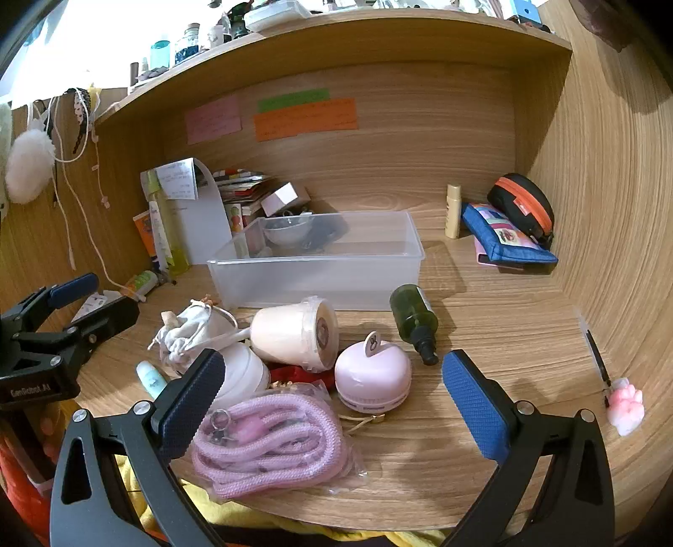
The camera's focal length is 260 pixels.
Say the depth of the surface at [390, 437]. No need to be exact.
About 17 cm.
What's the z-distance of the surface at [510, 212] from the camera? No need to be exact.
The surface at [510, 212] sits about 32 cm away.
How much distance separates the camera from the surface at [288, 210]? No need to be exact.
Looks like 46 cm.
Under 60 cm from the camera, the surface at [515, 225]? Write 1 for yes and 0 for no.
1
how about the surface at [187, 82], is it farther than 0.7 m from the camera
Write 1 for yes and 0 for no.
0
